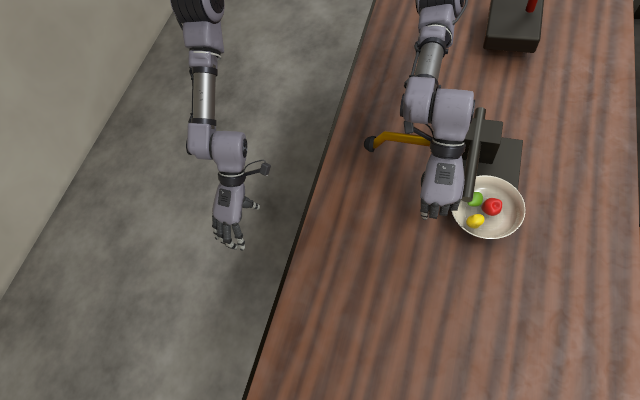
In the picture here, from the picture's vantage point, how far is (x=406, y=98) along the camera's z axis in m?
0.750

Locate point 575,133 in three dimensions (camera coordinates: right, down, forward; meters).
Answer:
(0.603, -0.157, 0.955)

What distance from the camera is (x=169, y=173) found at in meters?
2.167

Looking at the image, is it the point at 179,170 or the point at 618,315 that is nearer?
the point at 618,315

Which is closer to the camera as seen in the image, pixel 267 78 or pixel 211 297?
pixel 211 297

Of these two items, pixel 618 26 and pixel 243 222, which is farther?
pixel 243 222

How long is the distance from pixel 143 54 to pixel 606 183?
261.1cm

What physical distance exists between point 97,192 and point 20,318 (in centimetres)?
69.7

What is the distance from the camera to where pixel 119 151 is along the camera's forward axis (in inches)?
90.40

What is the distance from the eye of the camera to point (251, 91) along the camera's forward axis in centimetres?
232.8

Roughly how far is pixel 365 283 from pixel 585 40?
2.857 feet

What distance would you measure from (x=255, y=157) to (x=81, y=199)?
3.217 feet

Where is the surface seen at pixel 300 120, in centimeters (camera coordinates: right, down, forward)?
(-10.5, -42.7, 217.5)

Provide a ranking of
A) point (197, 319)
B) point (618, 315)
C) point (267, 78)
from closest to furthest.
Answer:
point (618, 315)
point (197, 319)
point (267, 78)

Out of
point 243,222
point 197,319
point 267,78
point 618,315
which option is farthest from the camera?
point 267,78

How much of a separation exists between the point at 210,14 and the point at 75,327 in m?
1.672

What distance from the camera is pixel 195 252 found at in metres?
1.932

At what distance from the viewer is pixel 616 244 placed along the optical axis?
830 mm

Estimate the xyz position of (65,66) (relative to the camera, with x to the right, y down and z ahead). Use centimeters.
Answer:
(-132.0, -69.2, 209.9)

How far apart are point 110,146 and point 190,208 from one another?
708mm

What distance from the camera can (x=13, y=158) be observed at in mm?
1931

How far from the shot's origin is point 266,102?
227.2 cm

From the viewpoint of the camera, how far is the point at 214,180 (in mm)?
2097
